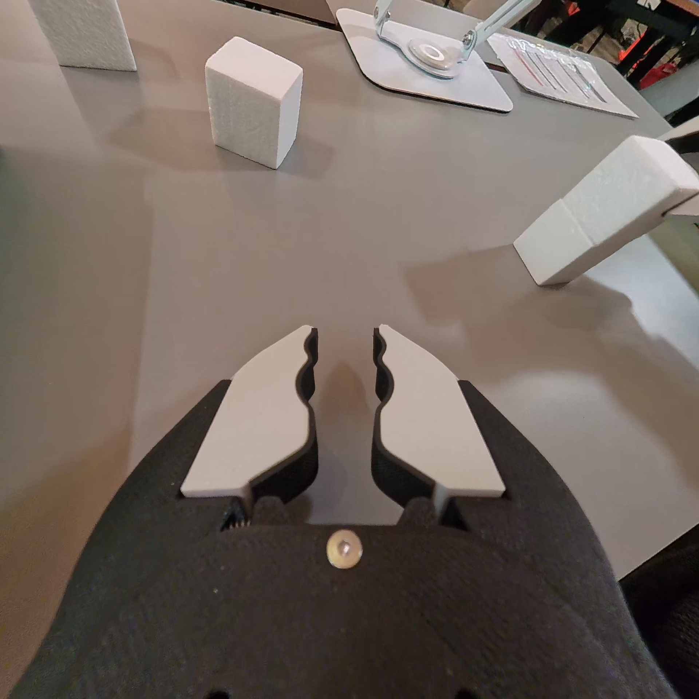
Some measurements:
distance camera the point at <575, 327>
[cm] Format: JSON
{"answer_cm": 25.3}
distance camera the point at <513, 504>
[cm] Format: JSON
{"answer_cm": 6.0}
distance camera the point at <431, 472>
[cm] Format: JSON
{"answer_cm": 6.6}
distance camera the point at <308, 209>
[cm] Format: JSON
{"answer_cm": 22.4}
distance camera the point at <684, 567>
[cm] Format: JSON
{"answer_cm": 24.7}
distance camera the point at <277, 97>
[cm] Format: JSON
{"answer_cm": 18.9}
